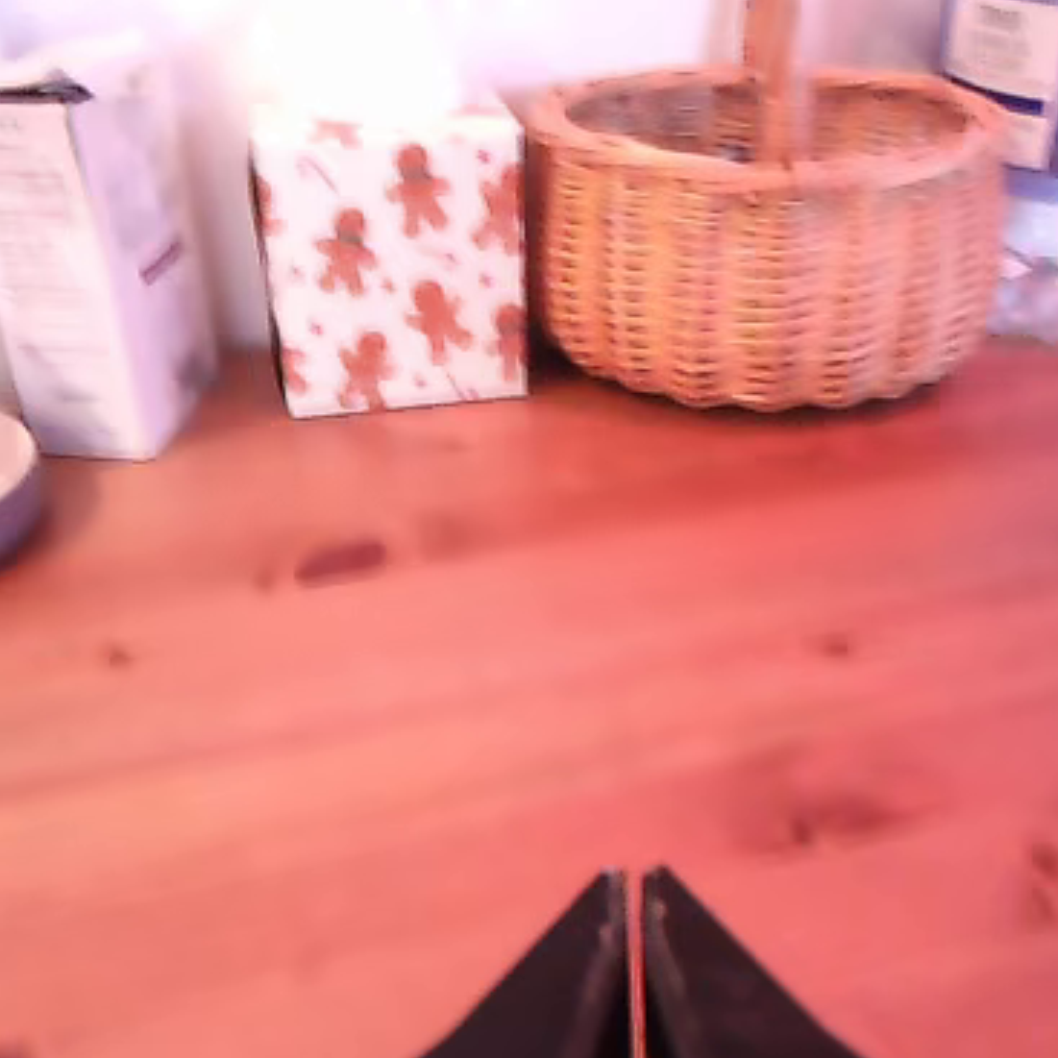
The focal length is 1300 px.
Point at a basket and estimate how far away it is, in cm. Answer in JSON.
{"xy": [771, 234], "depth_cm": 53.2}
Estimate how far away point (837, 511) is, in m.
0.531
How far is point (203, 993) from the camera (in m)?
0.331
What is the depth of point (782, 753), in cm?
40.8
